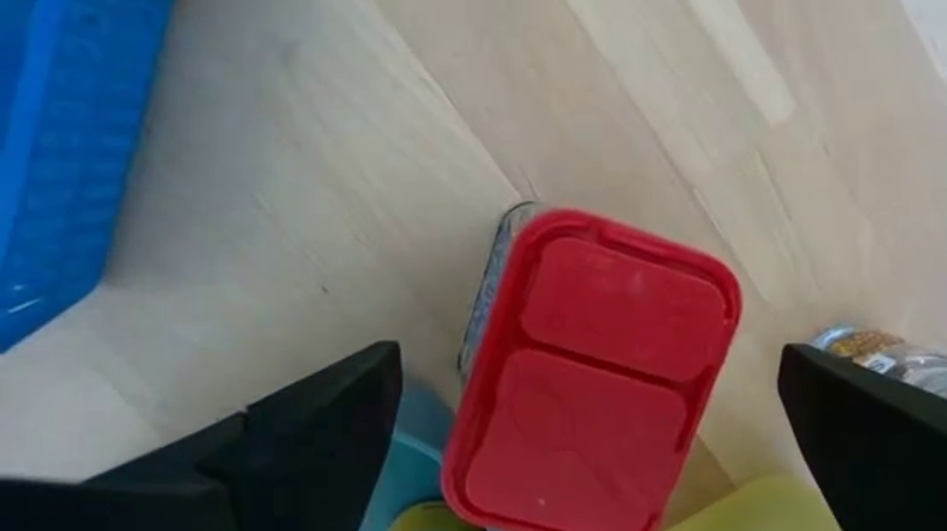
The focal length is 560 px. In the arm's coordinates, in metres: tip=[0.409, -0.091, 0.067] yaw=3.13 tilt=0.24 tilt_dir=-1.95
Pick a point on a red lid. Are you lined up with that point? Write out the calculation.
Red lid: pixel (617, 304)
Where the gripper would land: (598, 370)
Error right in the picture ≈ 0.003 m
Error up in the picture ≈ 0.013 m
Picture right, in the arm's axes = (cos(yaw), sin(yaw)) = (cos(3.13), sin(3.13)) = (-1.000, 0.012)
Picture up, in the arm's axes = (-sin(yaw), cos(yaw)) = (-0.012, -1.000)
Move = error right * picture right + error up * picture up = 0.003 * (-1.000, 0.012) + 0.013 * (-0.012, -1.000) = (-0.003, -0.013) m
Target = tip + move = (0.409, -0.091) + (-0.003, -0.013) = (0.406, -0.104) m
Length of the move = sqrt((-0.003)^2 + (-0.013)^2) = 0.013 m
Lined up (within 0.02 m)? 0.013 < 0.02, so yes
